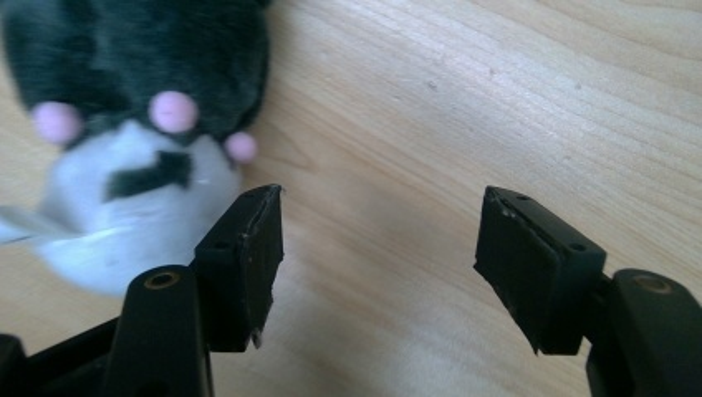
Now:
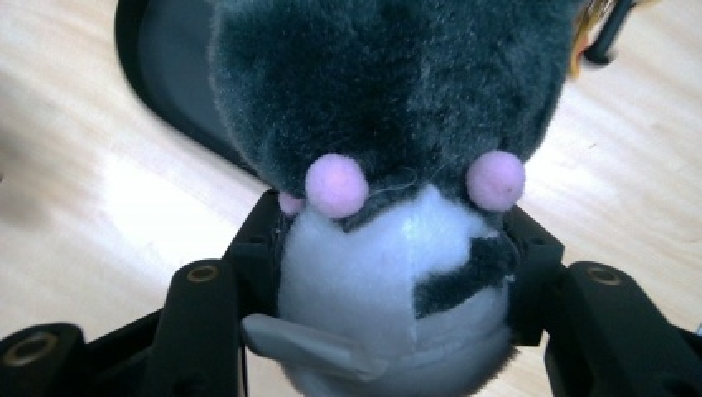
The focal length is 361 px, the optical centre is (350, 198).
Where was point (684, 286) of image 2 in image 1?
out of view
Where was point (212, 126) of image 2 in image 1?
out of view
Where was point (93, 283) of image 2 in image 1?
out of view
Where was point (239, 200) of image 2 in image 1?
out of view
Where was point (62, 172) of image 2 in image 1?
out of view
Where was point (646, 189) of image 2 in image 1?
out of view
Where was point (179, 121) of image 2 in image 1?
out of view
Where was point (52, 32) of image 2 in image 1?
out of view
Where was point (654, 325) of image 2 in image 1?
on the gripper
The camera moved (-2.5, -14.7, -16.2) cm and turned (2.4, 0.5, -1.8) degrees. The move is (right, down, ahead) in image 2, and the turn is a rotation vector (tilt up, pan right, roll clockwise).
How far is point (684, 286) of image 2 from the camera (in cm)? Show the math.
Same point in image 1: out of view, so can't triangulate
Depth by eye ≈ 29.9 cm
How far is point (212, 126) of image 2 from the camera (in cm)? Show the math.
Same point in image 1: out of view, so can't triangulate
Depth by eye ≈ 28.8 cm
